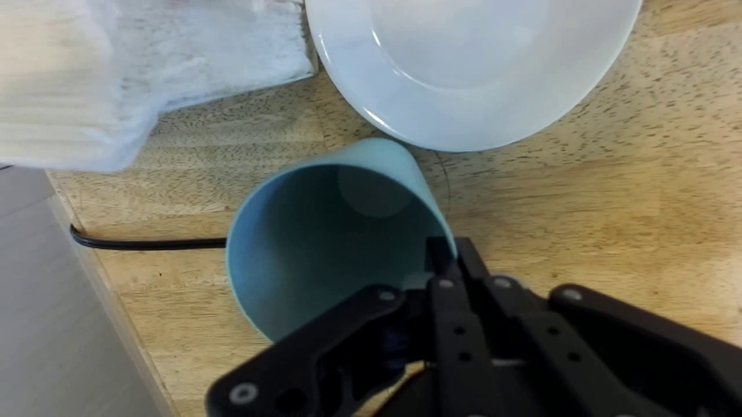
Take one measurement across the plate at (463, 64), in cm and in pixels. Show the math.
Physical span ≈ 14.3 cm
Edge pixels: (330, 76), (603, 76)
Span in the image = 603 − 330 = 273 px
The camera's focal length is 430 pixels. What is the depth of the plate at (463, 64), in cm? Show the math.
Depth = focal length × physical span ÷ span in the image = 430 × 14.3 ÷ 273 = 22.5 cm
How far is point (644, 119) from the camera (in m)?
0.235
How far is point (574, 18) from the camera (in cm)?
21.4
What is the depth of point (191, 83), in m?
0.139
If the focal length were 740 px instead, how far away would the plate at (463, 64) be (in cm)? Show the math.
Depth = focal length × physical span ÷ span in the image = 740 × 14.3 ÷ 273 = 38.8 cm
